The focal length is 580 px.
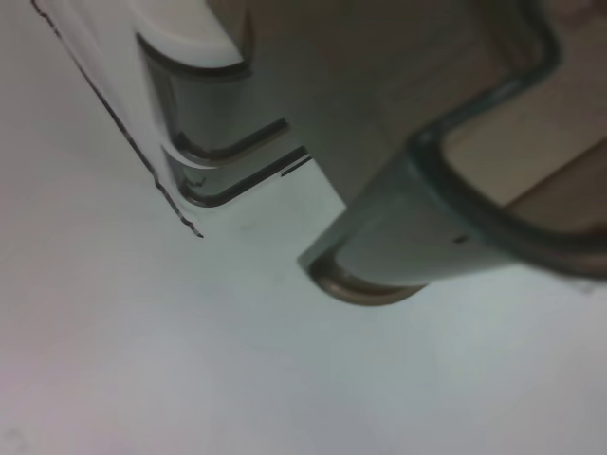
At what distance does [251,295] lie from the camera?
31.0cm

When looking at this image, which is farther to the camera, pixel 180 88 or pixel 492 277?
pixel 492 277

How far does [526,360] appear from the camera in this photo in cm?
31.9

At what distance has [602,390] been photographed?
32.1 cm

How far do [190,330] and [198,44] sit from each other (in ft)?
0.681

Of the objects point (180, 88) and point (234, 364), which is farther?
point (234, 364)

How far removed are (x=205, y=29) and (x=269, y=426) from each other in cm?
23.6

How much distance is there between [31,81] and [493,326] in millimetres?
276

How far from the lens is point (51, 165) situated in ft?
0.996

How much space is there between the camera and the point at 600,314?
0.321 m

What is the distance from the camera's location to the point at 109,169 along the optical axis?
12.01 inches

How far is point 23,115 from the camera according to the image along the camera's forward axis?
30.2 centimetres

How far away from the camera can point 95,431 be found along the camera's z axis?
304 millimetres

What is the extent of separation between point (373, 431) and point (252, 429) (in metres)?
0.065

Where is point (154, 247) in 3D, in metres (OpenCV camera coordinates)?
(-0.078, 0.007, 0.307)

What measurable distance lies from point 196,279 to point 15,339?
97mm

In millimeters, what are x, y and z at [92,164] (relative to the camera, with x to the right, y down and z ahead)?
(-110, -36, 305)

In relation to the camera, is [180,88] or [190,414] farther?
[190,414]

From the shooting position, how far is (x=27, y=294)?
11.93 inches

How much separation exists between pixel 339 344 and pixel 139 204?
13.0 centimetres

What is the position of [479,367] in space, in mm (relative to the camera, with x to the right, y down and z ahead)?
(96, 72, 318)
